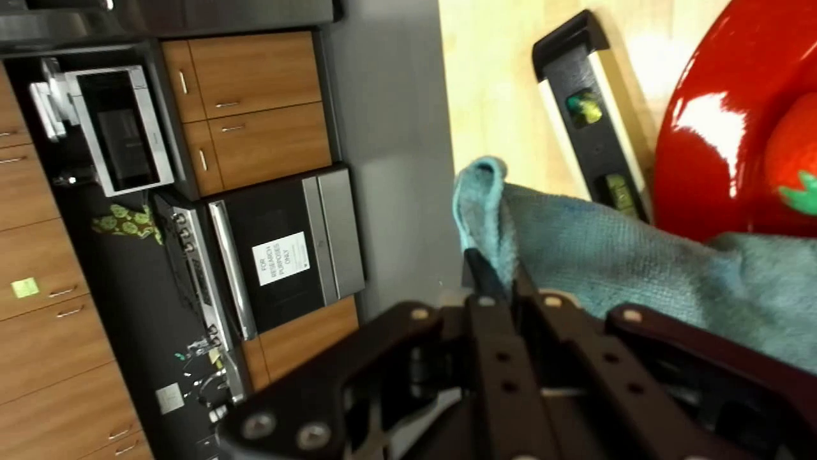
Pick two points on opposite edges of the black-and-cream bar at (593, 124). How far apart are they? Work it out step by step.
Real span ≈ 4.6 cm
Edge pixels: (556, 139), (633, 109)
Span in the image = √((633 − 556)² + (139 − 109)²) = 83 px
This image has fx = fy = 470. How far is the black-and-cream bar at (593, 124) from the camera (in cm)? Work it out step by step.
Depth = focal length × real span / span in the image = 470 × 4.6 / 83 = 26.0 cm
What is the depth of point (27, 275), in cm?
210.5
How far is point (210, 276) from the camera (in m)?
2.194
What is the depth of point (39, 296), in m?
2.151
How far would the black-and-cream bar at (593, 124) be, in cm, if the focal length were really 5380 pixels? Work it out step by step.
Depth = focal length × real span / span in the image = 5380 × 4.6 / 83 = 298.2 cm
